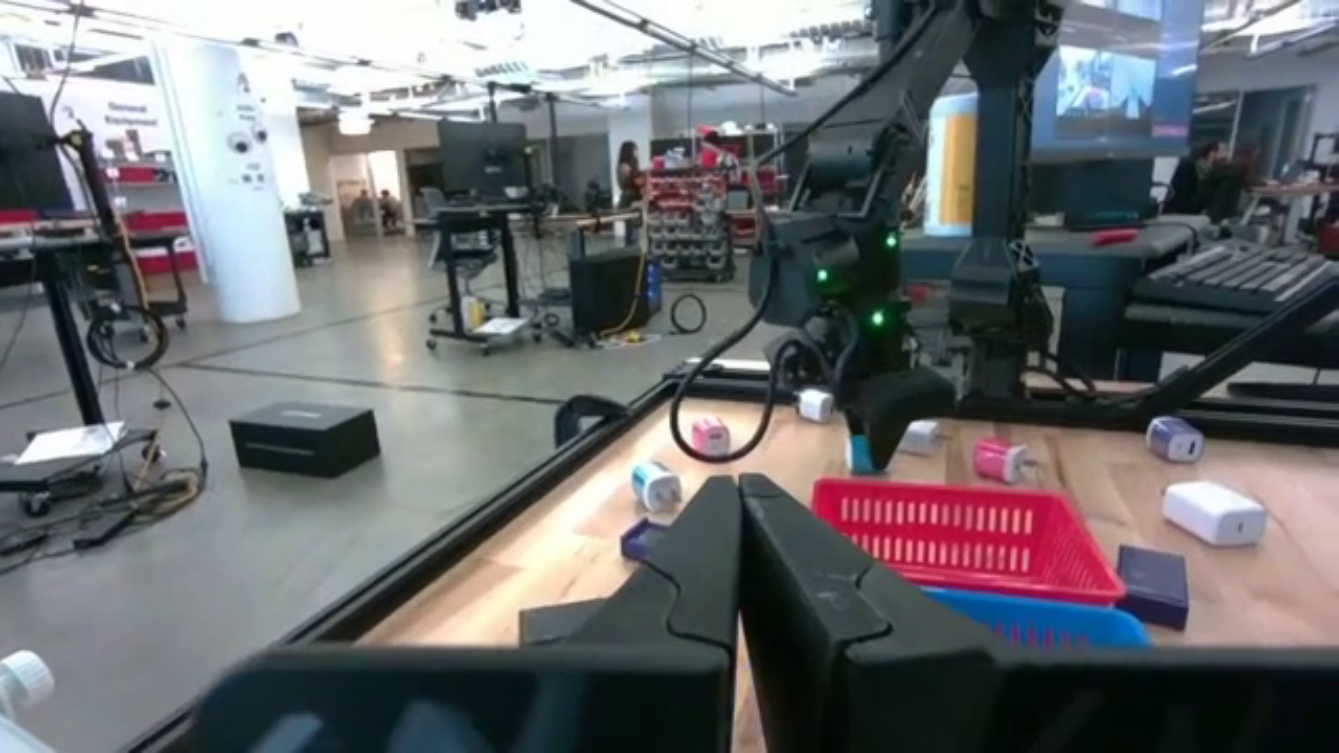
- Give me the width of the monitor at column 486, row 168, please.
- around 0.46 m
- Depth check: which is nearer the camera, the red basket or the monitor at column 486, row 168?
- the red basket
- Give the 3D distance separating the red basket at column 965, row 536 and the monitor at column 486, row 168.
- around 3.82 m
